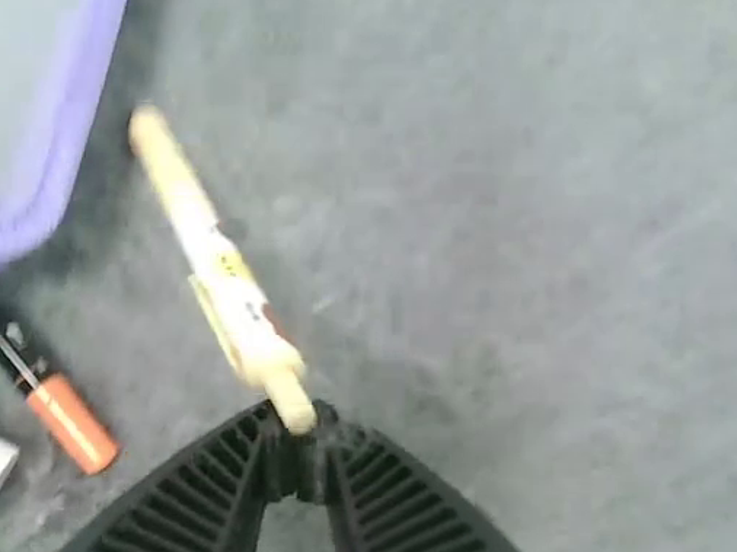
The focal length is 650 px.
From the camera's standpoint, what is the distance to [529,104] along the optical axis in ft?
0.968

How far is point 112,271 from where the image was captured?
19.3 cm

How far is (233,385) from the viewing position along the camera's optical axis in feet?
0.642

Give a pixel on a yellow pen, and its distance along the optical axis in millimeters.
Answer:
(209, 255), 160 millimeters

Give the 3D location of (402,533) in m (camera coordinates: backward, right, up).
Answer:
(-0.090, 0.005, -0.036)

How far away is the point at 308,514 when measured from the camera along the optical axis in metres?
0.191

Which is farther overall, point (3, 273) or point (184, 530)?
point (3, 273)

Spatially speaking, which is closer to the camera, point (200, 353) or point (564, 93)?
point (200, 353)

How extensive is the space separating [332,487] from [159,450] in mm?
91

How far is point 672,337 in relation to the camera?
0.279 meters

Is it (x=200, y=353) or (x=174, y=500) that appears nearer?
(x=174, y=500)

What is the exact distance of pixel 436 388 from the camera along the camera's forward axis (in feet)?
0.735

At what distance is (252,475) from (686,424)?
0.707 feet

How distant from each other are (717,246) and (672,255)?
0.104ft

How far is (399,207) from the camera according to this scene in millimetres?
245

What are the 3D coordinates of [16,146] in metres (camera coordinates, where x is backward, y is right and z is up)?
(-0.194, -0.104, 0.038)

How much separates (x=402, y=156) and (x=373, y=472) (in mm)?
169

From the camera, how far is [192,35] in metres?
0.234
